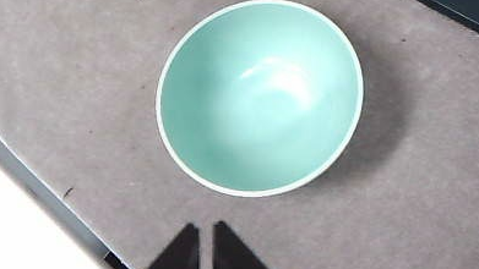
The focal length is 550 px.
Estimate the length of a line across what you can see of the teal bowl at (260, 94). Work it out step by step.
Actual span: about 11.9 cm
Edge pixels: (185, 172), (334, 24)
Apparent span = sqrt((334 - 185)^2 + (172 - 24)^2) = 210 px
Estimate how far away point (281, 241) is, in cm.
34.0
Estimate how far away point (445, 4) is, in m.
0.350
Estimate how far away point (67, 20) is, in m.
0.440
